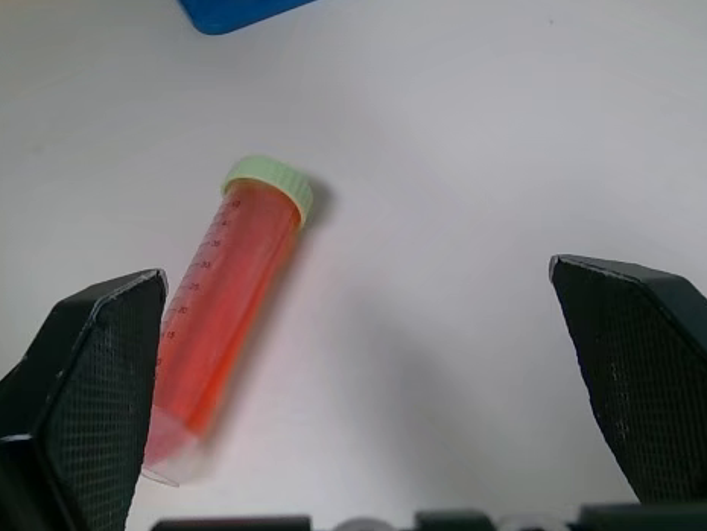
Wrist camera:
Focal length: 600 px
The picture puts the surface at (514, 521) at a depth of 5.7 centimeters.
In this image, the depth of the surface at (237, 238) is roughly 20.6 centimeters.
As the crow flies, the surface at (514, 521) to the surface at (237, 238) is 16.2 centimeters.
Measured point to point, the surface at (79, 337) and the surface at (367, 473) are 12.6 centimeters apart.
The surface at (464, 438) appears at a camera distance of 18.1 centimeters.
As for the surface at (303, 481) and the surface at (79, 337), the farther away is the surface at (303, 481).
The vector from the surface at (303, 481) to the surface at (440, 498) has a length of 4.0 centimeters.
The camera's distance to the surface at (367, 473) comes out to 17.7 centimeters.
